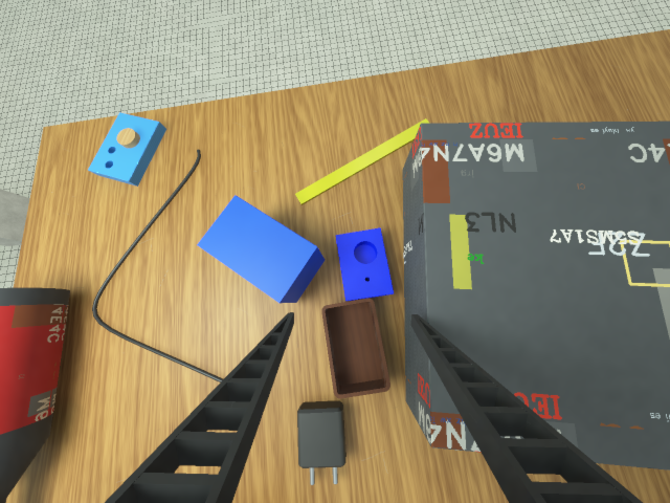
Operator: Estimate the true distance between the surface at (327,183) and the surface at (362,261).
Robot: 94 mm
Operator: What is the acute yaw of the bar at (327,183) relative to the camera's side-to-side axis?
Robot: 31 degrees
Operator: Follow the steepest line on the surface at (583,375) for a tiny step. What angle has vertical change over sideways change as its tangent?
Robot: 0 degrees
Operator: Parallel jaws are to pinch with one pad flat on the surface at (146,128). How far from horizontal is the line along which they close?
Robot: 90 degrees
